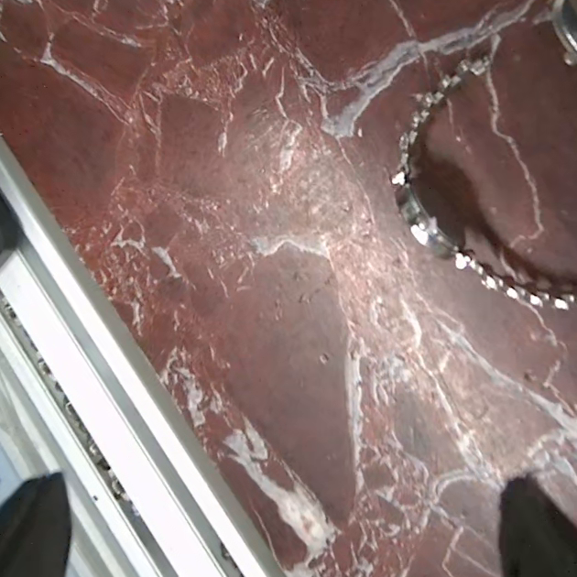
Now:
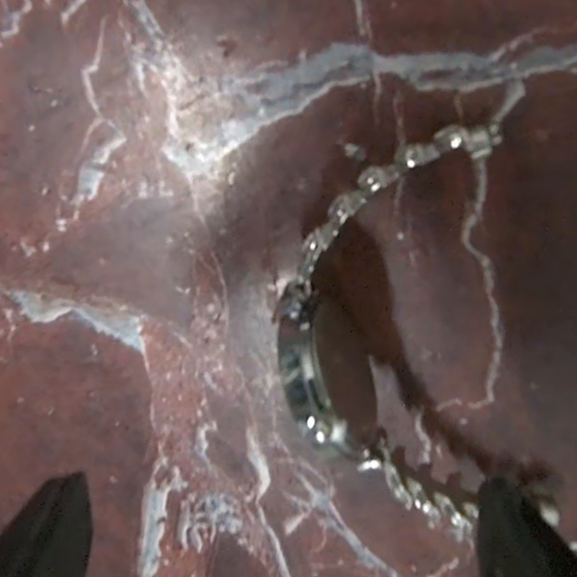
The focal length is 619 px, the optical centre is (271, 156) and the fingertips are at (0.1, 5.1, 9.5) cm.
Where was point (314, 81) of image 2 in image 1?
[392, 66]
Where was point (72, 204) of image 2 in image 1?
[279, 174]
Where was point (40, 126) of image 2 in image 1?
[257, 134]
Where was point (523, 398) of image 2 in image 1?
[561, 223]
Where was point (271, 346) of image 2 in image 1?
[401, 229]
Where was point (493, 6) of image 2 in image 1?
[471, 2]
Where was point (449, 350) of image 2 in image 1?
[506, 203]
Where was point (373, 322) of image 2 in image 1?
[457, 198]
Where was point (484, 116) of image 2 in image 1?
[482, 55]
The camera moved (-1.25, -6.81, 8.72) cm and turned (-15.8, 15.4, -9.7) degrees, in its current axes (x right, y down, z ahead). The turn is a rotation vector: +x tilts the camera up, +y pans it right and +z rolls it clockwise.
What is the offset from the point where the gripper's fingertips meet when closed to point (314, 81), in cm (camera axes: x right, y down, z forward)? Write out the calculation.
In image 1: (392, 66)
Lens distortion: small
Corrected for the turn = (392, 66) rotated by (15.8, -15.4, 9.7) degrees = (256, -107)
Disparity in y = -107 - 81 = -188 px
Pixels from centre = -107 - 156 = -263 px
Depth = (focal length * move down - pixels from centre * move ahead) / disparity = (619 * (-6.81) - (-263) * 8.72) / (-188) = (-4215.39 - (-2293.36)) / (-188) = -1922.03 / (-188) = 10.2 cm
Right of the camera = (x - centre x) * depth / focal length = (314 - 271) * 10.2 / 619 = 0.7 cm
Down from the camera = (y - centre y) * depth / focal length = (81 - 156) * 10.2 / 619 = -1.2 cm
From the fingertips = (right, down, depth) - fingertips = (0.7, -1.2, 10.2) - (0.1, 5.1, 9.5) = (0.6, -6.3, 0.7) cm
Between the fingers? no
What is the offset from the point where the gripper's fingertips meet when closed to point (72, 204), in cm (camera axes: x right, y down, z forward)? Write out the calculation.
In image 1: (279, 174)
Lens distortion: small
Corrected for the turn = (279, 174) rotated by (15.8, -15.4, 9.7) degrees = (118, -16)
Disparity in y = -16 - 204 = -220 px
Pixels from centre = -16 - 156 = -172 px
Depth = (focal length * move down - pixels from centre * move ahead) / disparity = (619 * (-6.81) - (-172) * 8.72) / (-220) = (-4215.39 - (-1499.84)) / (-220) = -2715.55 / (-220) = 12.3 cm
Right of the camera = (x - centre x) * depth / focal length = (72 - 271) * 12.3 / 619 = -4.0 cm
Down from the camera = (y - centre y) * depth / focal length = (204 - 156) * 12.3 / 619 = 1.0 cm
From the fingertips = (right, down, depth) - fingertips = (-4.0, 1.0, 12.3) - (0.1, 5.1, 9.5) = (-4.1, -4.1, 2.8) cm
Between the fingers? no
